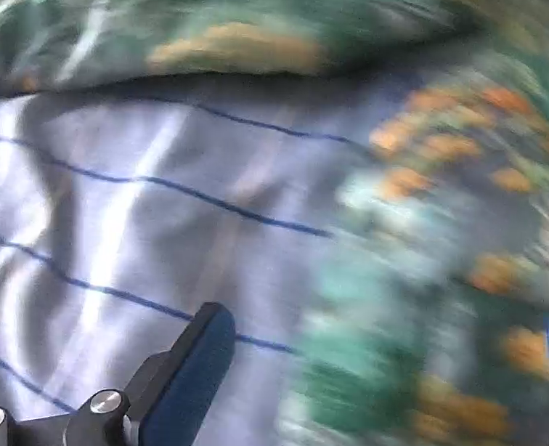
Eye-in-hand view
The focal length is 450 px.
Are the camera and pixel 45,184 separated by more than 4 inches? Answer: yes
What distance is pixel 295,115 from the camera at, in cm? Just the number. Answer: 23.1
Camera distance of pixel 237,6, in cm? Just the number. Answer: 24.1
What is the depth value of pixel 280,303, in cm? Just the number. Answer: 18.2
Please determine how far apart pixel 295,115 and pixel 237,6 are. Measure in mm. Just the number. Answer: 78
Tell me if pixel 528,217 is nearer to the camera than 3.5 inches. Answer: no
